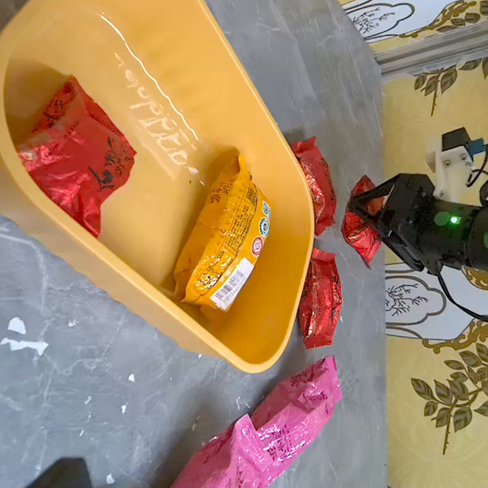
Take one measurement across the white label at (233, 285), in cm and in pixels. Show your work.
True size ≈ 4.1 cm
Opposite edges: (216, 306), (252, 263)
Size in the image = sqrt((252 - 216)^2 + (306 - 263)^2) = 56 px
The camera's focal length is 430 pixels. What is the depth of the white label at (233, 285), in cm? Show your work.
Depth = focal length * true size / size in the image = 430 * 4.1 / 56 = 31.5 cm
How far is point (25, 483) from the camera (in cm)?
22.1
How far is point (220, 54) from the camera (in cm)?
28.4
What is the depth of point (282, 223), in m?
0.37
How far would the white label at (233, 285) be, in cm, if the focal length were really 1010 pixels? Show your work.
Depth = focal length * true size / size in the image = 1010 * 4.1 / 56 = 73.9 cm
